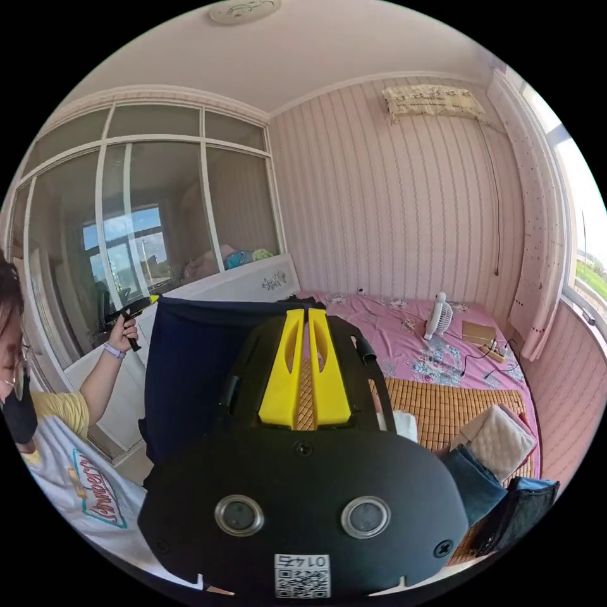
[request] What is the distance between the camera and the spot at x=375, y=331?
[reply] Roughly 3.7 ft
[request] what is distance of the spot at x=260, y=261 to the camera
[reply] Roughly 5.3 ft
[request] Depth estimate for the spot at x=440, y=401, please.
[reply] Roughly 1.8 ft
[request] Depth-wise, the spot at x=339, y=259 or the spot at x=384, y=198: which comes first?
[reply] The spot at x=384, y=198
